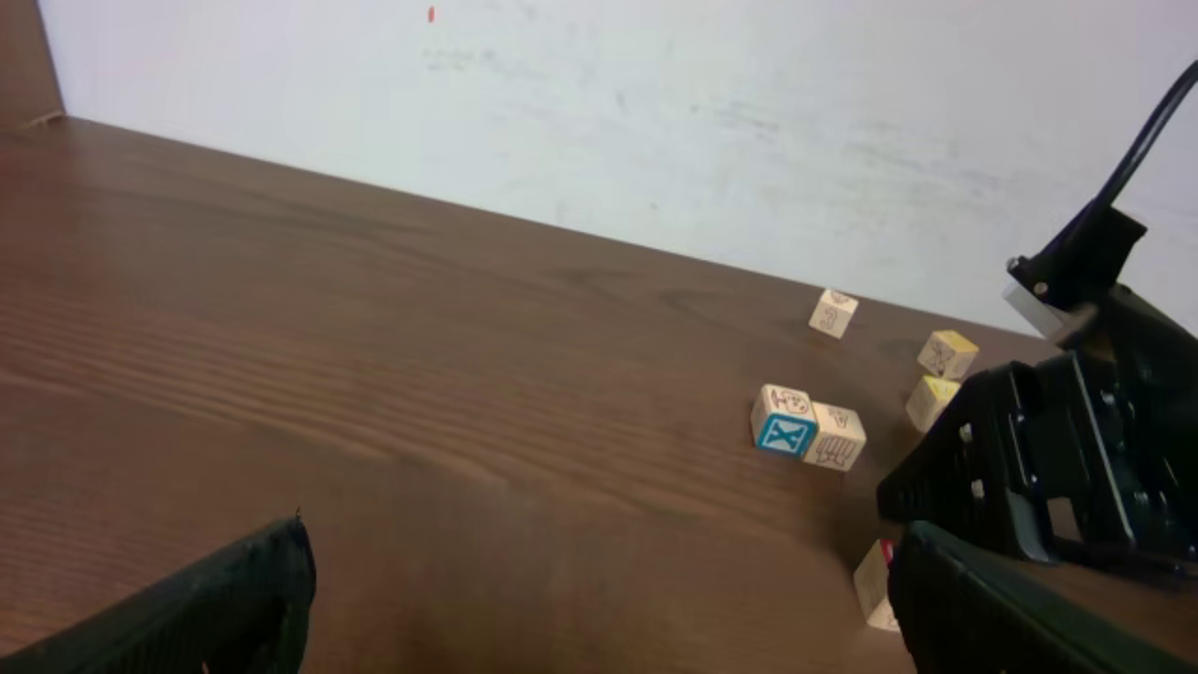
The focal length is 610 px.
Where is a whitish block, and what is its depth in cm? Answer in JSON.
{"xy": [837, 442], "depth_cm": 37.2}
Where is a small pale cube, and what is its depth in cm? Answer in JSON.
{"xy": [871, 573], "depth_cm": 30.3}
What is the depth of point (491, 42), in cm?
52.5
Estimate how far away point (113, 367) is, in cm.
33.0
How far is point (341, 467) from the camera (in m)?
0.306
